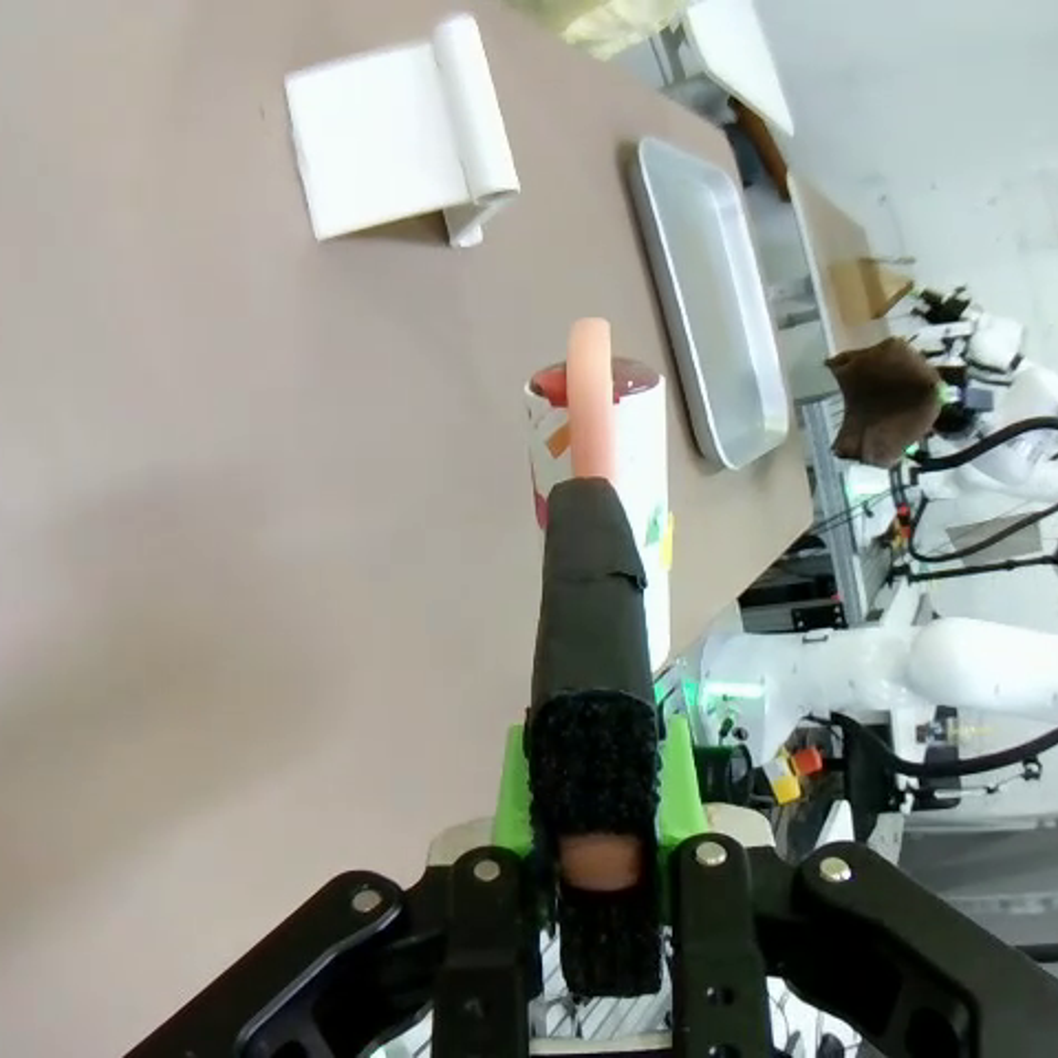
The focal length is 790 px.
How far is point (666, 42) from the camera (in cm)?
135.8
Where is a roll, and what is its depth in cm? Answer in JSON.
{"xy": [364, 144], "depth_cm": 37.7}
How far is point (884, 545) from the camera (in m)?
2.424
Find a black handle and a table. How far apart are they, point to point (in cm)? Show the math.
Black handle: pixel (589, 640), depth ≈ 13.1 cm
Table: pixel (128, 508), depth ≈ 28.7 cm
Difference in the image plane ≈ 18.9 cm
Depth difference = 28.7 − 13.1 = 15.6 cm
Total distance = √(difference in the image plane² + depth difference²) = √(18.9² + 15.6²) = 24.5 cm
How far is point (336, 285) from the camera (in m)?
0.395
